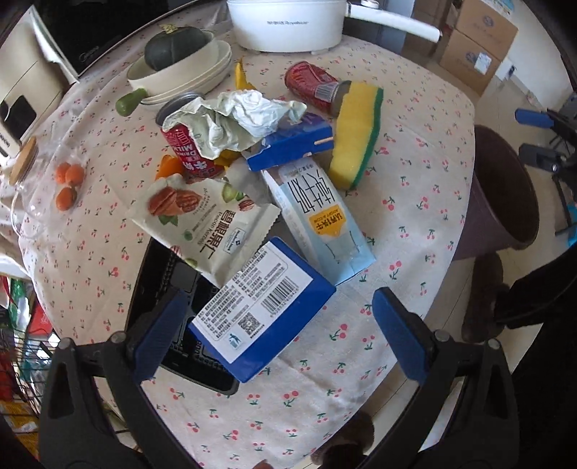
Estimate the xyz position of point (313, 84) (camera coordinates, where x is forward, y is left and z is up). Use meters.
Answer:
(0.225, -0.042, 0.171)

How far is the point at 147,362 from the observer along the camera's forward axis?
62 mm

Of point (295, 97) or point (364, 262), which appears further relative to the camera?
point (295, 97)

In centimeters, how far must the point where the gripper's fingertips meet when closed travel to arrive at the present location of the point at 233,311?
3.5

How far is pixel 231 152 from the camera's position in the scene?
19.6cm

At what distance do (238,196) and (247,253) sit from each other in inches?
1.92

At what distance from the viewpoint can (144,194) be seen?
138mm

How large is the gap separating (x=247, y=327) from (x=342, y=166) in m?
0.142

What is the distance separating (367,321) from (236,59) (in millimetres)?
446

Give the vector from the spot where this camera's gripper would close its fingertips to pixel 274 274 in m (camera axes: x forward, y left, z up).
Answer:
(0.009, 0.002, 0.005)

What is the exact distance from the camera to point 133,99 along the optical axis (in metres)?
0.212

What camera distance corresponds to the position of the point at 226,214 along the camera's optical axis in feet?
0.557

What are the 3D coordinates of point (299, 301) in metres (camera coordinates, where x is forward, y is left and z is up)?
(0.132, -0.013, -0.046)

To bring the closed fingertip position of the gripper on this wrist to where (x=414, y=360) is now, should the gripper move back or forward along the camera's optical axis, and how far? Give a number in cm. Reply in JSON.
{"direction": "back", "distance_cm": 6.9}

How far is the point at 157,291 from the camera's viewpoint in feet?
0.582

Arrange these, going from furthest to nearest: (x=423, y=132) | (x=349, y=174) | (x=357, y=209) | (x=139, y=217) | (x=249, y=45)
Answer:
(x=249, y=45) → (x=423, y=132) → (x=357, y=209) → (x=349, y=174) → (x=139, y=217)

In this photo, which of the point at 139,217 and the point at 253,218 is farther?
the point at 253,218

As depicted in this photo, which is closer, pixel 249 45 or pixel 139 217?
pixel 139 217

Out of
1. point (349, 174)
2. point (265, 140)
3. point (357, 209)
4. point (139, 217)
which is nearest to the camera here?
point (139, 217)

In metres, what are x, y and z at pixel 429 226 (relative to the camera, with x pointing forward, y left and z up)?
(0.186, -0.152, 0.001)

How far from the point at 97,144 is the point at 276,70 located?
1.108ft

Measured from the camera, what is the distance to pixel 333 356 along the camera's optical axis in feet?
0.546

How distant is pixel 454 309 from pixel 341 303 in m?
0.515

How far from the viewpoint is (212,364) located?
6.35 inches

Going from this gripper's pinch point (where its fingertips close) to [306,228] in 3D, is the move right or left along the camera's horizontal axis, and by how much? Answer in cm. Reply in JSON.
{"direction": "right", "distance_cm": 2.1}

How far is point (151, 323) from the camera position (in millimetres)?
73

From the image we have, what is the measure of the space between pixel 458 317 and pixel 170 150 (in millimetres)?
746
